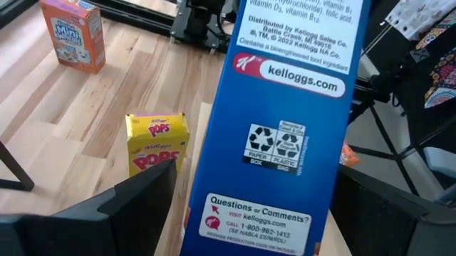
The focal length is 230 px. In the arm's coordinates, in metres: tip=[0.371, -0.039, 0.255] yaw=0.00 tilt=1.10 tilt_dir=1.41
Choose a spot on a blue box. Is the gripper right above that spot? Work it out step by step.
Blue box: at (265, 178)
Where the gripper would land: (250, 170)
Gap right in the image ~ -0.008 m, after correcting for the viewing angle (in raw pixels, the point is right of the landing spot)
Gap up in the image ~ -0.022 m
Image right, in the arm's axes = (cos(yaw), sin(yaw)) = (cos(0.00), sin(0.00)) = (1.000, 0.000)
Image up, in the arm's axes = (-sin(yaw), cos(yaw)) = (0.000, 1.000)
Move = gap right * image right + gap up * image up = -0.008 * (1.000, 0.000) + (-0.022) * (0.000, 1.000) = (-0.008, -0.022) m
Target = tip + move = (0.371, -0.039) + (-0.008, -0.022) = (0.363, -0.061) m
Distance to move = sqrt((-0.008)**2 + (-0.022)**2) = 0.023 m
Lined up (within 0.02 m)? 0.023 >= 0.02, so no
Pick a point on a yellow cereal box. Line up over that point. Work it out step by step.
Yellow cereal box: at (157, 132)
Where the gripper would land: (250, 170)
Gap right in the image ~ -0.059 m
Gap up in the image ~ 0.119 m
Image right, in the arm's axes = (cos(yaw), sin(yaw)) = (cos(0.00), sin(0.00)) = (1.000, 0.000)
Image up, in the arm's axes = (-sin(yaw), cos(yaw)) = (0.000, 1.000)
Move = gap right * image right + gap up * image up = -0.059 * (1.000, 0.000) + 0.119 * (0.000, 1.000) = (-0.059, 0.119) m
Target = tip + move = (0.371, -0.039) + (-0.059, 0.119) = (0.312, 0.080) m
Distance to move = sqrt((-0.059)**2 + 0.119**2) = 0.133 m
Lined up to begin with (within 0.02 m)? 0.133 >= 0.02, so no
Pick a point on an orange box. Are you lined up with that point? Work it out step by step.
Orange box: at (72, 15)
Where the gripper would land: (250, 170)
Gap right in the image ~ -0.231 m
Gap up in the image ~ 0.318 m
Image right, in the arm's axes = (cos(yaw), sin(yaw)) = (cos(0.00), sin(0.00)) = (1.000, 0.000)
Image up, in the arm's axes = (-sin(yaw), cos(yaw)) = (0.000, 1.000)
Move = gap right * image right + gap up * image up = -0.231 * (1.000, 0.000) + 0.318 * (0.000, 1.000) = (-0.231, 0.318) m
Target = tip + move = (0.371, -0.039) + (-0.231, 0.318) = (0.140, 0.279) m
Distance to move = sqrt((-0.231)**2 + 0.318**2) = 0.393 m
Lined up (within 0.02 m)? 0.393 >= 0.02, so no
